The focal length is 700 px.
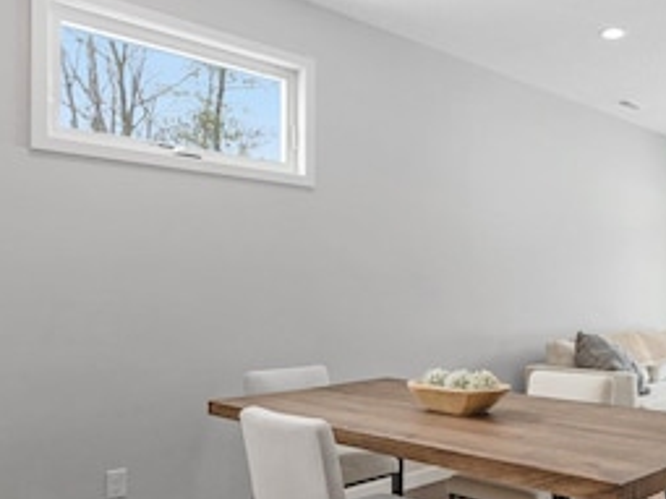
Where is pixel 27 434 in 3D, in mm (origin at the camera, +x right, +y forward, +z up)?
(-1105, 2954, -716)

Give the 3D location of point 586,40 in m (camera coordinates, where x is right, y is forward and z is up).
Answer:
(1.52, 3.96, 1.24)

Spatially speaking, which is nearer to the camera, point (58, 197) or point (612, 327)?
point (58, 197)

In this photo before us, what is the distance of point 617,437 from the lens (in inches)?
69.2

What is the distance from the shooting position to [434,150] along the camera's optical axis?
14.0 feet

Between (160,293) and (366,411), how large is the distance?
4.18 ft

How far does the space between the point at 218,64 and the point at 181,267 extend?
3.32 feet

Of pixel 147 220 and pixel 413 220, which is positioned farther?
pixel 413 220

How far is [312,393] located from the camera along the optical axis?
2817 mm

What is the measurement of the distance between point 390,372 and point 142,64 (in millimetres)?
1973

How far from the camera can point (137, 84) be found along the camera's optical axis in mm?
3388

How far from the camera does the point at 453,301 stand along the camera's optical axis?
4270 millimetres

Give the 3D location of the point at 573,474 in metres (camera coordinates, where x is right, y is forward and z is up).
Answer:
(0.53, 1.42, -0.49)

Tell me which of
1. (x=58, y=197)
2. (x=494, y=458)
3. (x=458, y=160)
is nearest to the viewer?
(x=494, y=458)

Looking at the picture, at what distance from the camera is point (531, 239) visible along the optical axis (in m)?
4.78

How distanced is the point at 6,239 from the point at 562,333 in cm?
358

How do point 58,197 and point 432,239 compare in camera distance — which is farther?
point 432,239

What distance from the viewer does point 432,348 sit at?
13.6ft

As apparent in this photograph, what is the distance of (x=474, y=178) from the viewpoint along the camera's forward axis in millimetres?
4453

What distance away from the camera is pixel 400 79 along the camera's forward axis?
4138 mm

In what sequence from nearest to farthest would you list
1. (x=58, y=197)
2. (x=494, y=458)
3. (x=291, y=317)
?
(x=494, y=458), (x=58, y=197), (x=291, y=317)

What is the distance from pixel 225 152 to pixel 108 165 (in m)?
0.58

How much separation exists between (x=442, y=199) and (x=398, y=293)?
683mm
